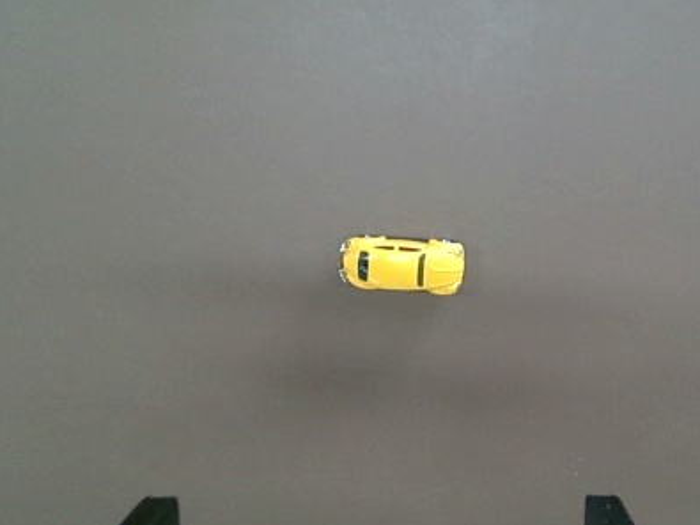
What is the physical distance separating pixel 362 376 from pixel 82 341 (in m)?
0.262

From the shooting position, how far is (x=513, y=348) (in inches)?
24.62

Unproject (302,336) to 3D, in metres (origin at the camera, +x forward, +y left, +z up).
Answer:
(0.645, 0.042, -0.068)

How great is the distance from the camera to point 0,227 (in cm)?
65.4

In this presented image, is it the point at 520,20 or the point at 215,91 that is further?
the point at 215,91

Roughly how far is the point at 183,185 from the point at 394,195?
187 millimetres

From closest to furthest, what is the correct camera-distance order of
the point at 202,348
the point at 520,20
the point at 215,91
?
the point at 520,20 → the point at 215,91 → the point at 202,348

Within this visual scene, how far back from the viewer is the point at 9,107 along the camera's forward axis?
0.631m

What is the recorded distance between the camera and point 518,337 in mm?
623

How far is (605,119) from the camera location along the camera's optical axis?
0.576 meters

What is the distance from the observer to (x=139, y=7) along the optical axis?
60.2cm

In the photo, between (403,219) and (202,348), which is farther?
(202,348)

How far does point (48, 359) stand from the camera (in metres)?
0.675

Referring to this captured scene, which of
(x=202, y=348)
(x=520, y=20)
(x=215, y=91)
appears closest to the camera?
(x=520, y=20)

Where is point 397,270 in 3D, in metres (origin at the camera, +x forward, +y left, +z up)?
(0.587, -0.042, -0.007)

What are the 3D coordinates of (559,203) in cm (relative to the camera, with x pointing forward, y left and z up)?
(59.5, -18.6, 5.3)

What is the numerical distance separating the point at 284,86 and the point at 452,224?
19.0 cm

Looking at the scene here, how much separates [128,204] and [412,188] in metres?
0.254

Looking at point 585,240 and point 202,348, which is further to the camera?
point 202,348

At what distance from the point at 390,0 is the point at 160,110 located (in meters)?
0.222

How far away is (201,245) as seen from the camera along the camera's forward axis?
638mm

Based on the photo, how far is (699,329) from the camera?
0.602 m

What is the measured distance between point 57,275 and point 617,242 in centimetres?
51.0
